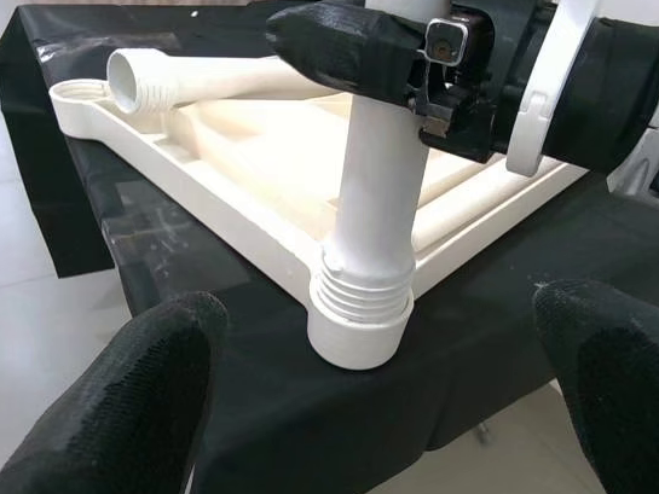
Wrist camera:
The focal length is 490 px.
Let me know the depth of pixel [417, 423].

11.7 inches

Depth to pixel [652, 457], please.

2.6 inches

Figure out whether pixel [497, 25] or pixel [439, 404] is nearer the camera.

Pixel [497, 25]

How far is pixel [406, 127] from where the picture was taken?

7.4 inches

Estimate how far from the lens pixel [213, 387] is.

3.6 inches

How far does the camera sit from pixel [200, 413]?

3.3 inches

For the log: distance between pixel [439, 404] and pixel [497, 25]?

8.8 inches

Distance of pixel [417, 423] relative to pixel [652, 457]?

9.6 inches

